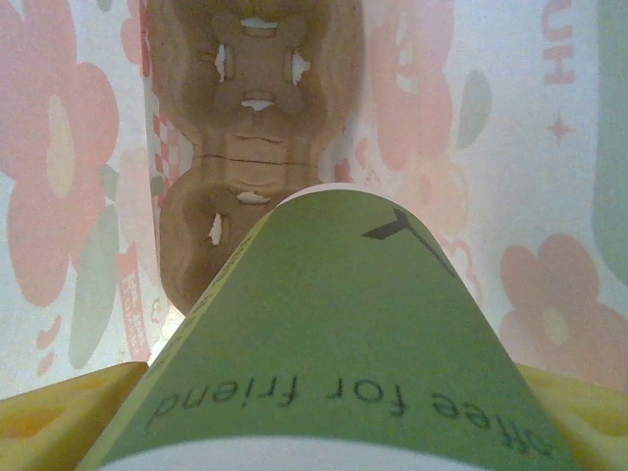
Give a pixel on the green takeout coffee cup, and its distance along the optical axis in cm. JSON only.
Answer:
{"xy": [334, 314], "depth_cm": 6.3}

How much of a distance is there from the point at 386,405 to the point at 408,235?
5.0 cm

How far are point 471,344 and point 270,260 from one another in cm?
4.1

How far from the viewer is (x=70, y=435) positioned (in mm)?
64

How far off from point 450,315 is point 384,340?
0.017 meters

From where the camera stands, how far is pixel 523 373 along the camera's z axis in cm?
7.9

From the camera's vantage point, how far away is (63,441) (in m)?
0.062

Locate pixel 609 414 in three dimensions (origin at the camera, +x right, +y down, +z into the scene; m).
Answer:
(0.053, 0.031, 0.068)

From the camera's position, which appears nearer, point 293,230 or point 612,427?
point 612,427

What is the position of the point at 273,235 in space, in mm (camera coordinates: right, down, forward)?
(-9, 0, 93)

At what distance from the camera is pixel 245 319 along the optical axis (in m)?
0.065

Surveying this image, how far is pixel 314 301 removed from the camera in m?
0.066

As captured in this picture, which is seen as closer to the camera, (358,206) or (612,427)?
(612,427)

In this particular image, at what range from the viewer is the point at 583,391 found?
7.3cm

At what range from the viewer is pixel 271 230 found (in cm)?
9.8

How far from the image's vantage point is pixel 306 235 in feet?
0.283

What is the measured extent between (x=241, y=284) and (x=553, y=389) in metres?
0.064

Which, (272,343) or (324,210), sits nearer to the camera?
(272,343)
